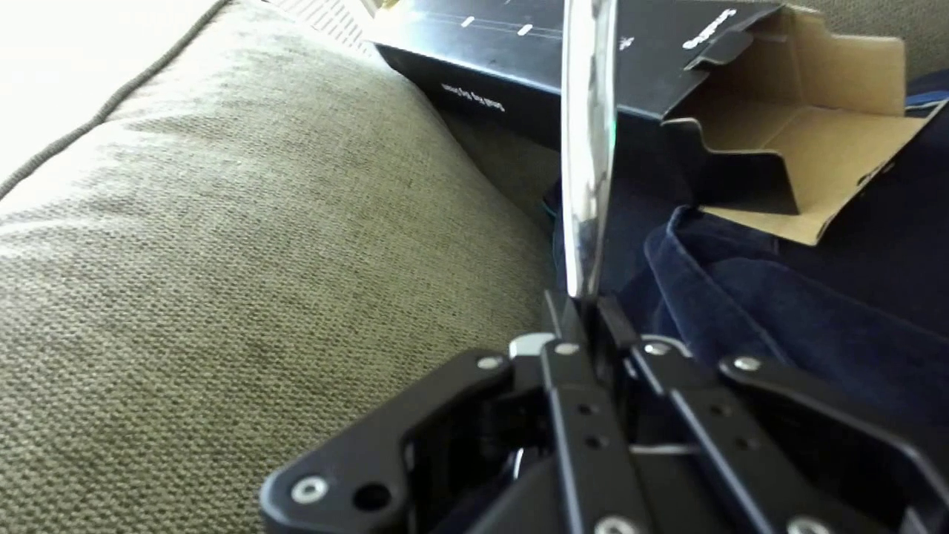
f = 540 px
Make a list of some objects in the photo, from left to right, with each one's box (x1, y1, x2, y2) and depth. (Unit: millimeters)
1. beige cushion: [0, 0, 549, 534], 280 mm
2. black cardboard box: [370, 0, 928, 245], 313 mm
3. dark blue cloth: [602, 113, 949, 425], 192 mm

